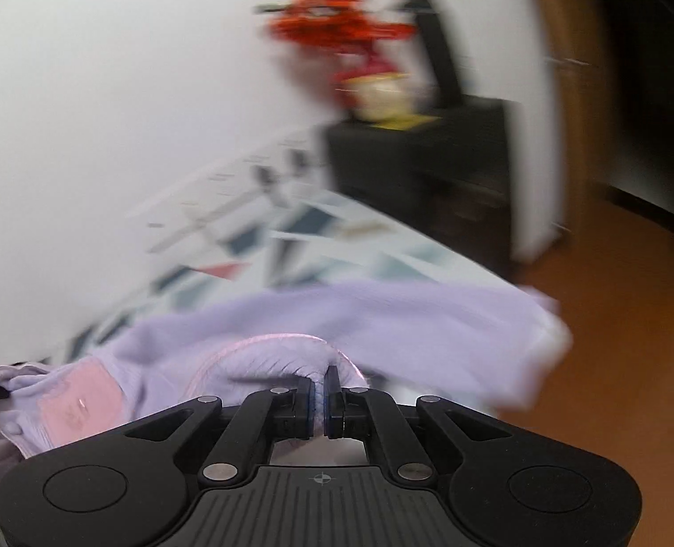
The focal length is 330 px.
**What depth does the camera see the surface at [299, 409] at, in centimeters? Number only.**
9.3

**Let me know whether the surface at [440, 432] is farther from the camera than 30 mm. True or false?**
True.

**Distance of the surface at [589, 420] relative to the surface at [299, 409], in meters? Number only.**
1.133

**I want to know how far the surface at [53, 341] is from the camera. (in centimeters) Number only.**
56.8

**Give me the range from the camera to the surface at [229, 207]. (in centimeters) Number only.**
67.9

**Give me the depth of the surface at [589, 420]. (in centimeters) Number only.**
75.7

